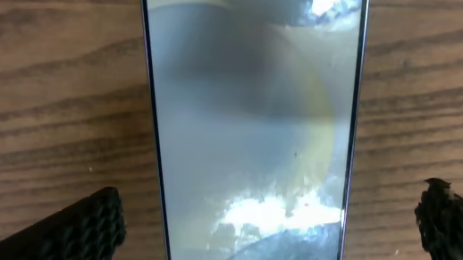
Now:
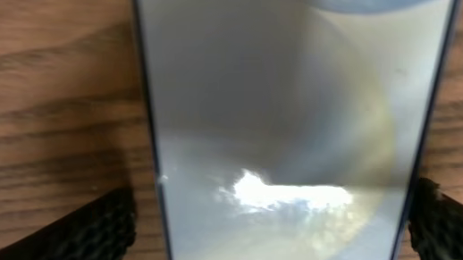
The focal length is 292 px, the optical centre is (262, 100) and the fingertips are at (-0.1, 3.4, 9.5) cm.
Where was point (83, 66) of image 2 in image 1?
[88, 73]
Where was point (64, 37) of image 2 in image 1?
[76, 52]
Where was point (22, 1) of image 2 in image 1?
[48, 28]
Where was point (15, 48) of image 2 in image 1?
[40, 60]
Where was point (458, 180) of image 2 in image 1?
[373, 164]
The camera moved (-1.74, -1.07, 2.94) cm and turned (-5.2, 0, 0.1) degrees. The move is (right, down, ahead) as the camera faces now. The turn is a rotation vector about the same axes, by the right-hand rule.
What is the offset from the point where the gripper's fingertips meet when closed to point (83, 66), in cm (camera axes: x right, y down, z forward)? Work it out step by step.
Match in image 1: (88, 73)
Lens distortion: small
Without the rotation = (88, 73) rotated by (5.2, 0, -0.1) degrees = (86, 46)
Disparity in y = 46 - 66 = -20 px
Pixels from centre = 46 - 100 = -54 px
Depth = (focal length * move down - pixels from centre * move ahead) / disparity = (292 * (-1.07) - (-54) * 2.94) / (-20) = (-312.44 - (-158.76)) / (-20) = -153.68 / (-20) = 7.7 cm
Right of the camera = (x - centre x) * depth / focal length = (83 - 262) * 7.7 / 292 = -4.7 cm
Down from the camera = (y - centre y) * depth / focal length = (66 - 100) * 7.7 / 292 = -0.9 cm
From the fingertips = (right, down, depth) - fingertips = (-4.7, -0.9, 7.7) - (-0.1, 3.4, 9.5) = (-4.6, -4.3, -1.8) cm
Between the fingers? no
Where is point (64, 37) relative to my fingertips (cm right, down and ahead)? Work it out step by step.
Match in image 1: (76, 52)
Lens distortion: small
Without the rotation = (76, 52) rotated by (5.2, 0, -0.1) degrees = (72, 25)
Disparity in y = 25 - 37 = -12 px
Pixels from centre = 25 - 100 = -75 px
Depth = (focal length * move down - pixels from centre * move ahead) / disparity = (292 * (-1.07) - (-75) * 2.94) / (-12) = (-312.44 - (-220.5)) / (-12) = -91.94 / (-12) = 7.7 cm
Right of the camera = (x - centre x) * depth / focal length = (64 - 262) * 7.7 / 292 = -5.2 cm
Down from the camera = (y - centre y) * depth / focal length = (37 - 100) * 7.7 / 292 = -1.7 cm
From the fingertips = (right, down, depth) - fingertips = (-5.2, -1.7, 7.7) - (-0.1, 3.4, 9.5) = (-5.1, -5.1, -1.8) cm
Between the fingers? no
